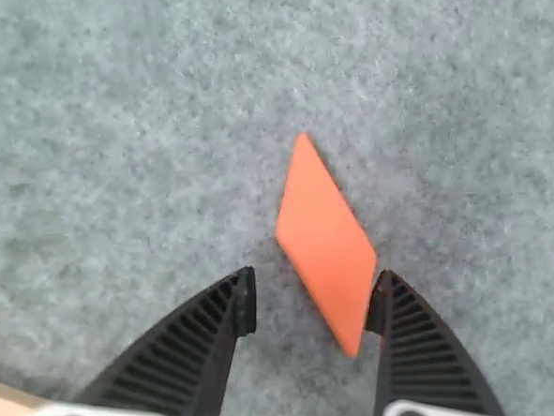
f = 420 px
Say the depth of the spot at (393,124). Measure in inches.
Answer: 6
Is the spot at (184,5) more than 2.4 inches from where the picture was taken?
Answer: yep
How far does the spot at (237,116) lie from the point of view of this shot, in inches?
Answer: 6
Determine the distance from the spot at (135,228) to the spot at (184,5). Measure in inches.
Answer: 3
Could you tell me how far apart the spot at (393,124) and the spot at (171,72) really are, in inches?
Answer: 3
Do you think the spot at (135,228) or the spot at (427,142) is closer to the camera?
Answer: spot at (135,228)
